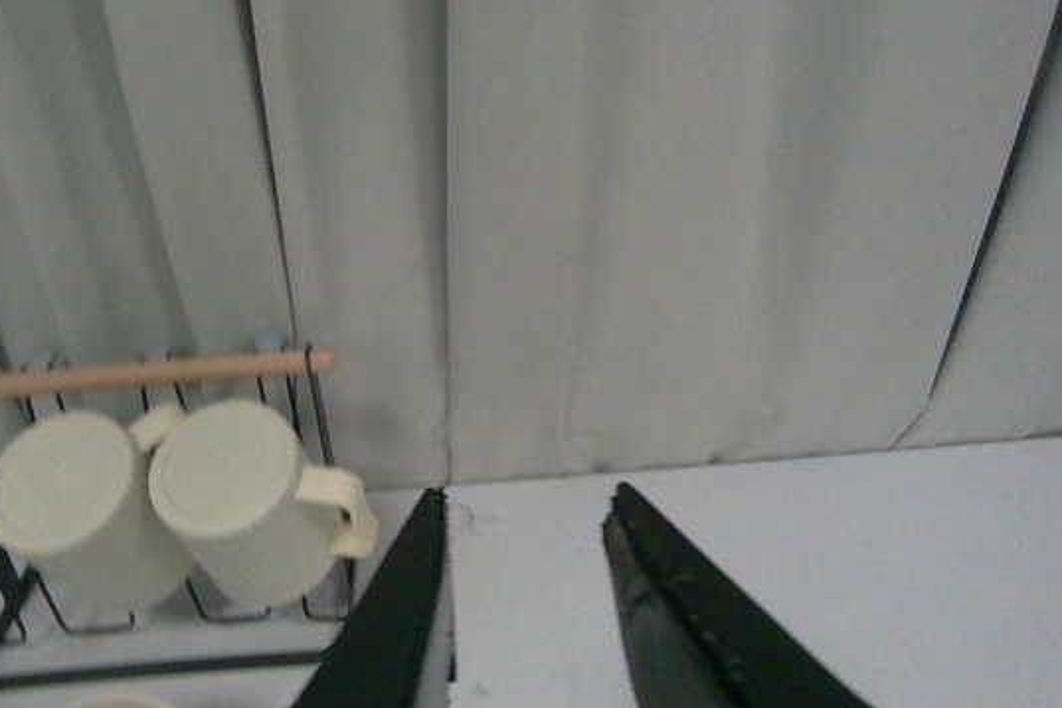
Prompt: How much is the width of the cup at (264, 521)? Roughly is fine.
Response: It measures about 7 centimeters.

